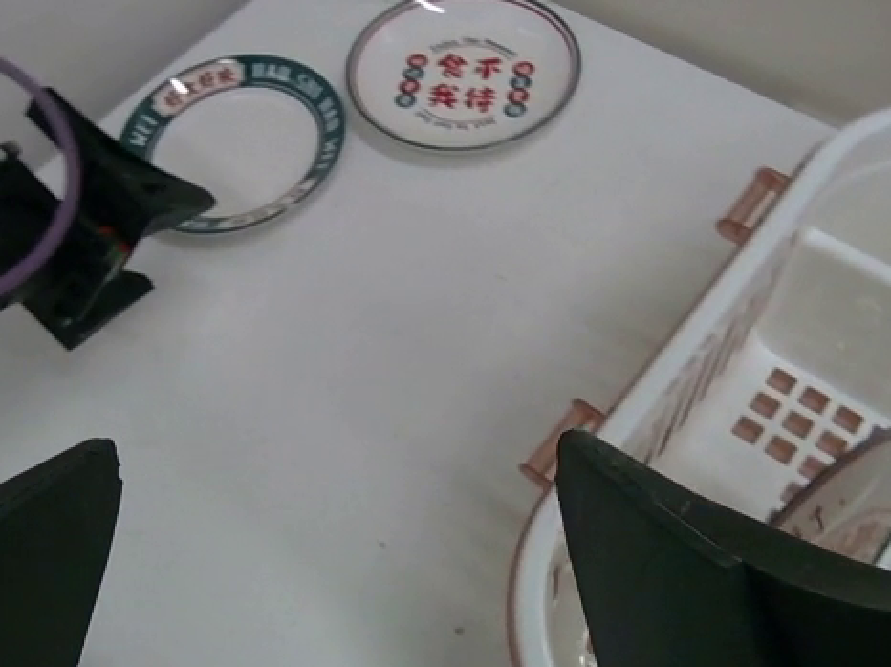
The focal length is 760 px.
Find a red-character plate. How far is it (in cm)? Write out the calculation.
Pixel: (463, 69)
Edges: (348, 68), (580, 68)
Apparent size = 580 − 348 = 232 px
True size ≈ 19.8 cm
Depth = focal length × true size / apparent size = 760 × 19.8 / 232 = 64.9 cm
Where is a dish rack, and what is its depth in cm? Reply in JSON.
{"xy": [828, 337], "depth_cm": 45.7}
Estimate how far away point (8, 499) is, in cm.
10.8
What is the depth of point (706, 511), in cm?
9.9
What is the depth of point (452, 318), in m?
0.549
